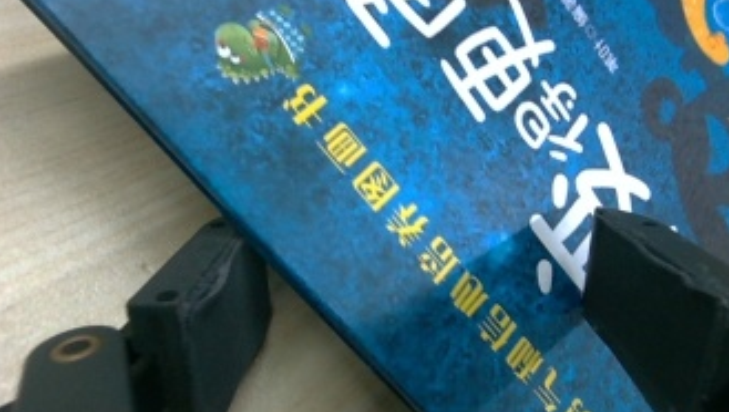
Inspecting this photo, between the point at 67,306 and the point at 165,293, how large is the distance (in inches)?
1.78

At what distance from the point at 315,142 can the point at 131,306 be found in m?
0.037

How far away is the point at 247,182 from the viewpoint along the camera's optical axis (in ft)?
0.254

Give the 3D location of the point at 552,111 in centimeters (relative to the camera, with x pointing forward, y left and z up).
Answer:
(9.6, -3.9, 1.9)

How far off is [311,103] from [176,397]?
4.9cm

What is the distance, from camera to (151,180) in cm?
11.3

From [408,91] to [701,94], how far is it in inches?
3.24

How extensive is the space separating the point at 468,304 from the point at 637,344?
1.11 inches

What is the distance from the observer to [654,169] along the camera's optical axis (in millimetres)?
104

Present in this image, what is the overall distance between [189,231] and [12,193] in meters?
0.035

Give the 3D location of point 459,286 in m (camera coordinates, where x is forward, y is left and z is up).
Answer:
(0.086, -0.017, -0.015)

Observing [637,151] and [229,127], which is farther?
[637,151]

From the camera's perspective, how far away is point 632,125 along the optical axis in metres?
0.103

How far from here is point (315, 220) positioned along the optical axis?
0.080 meters

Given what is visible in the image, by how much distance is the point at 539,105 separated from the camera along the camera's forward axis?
0.095m

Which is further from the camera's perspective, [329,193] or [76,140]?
[76,140]

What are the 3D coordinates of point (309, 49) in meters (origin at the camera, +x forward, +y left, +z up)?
(0.082, 0.009, 0.027)

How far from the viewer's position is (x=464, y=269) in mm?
87

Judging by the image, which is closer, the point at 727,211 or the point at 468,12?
the point at 468,12

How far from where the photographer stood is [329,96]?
8.3cm

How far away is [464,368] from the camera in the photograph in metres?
0.085
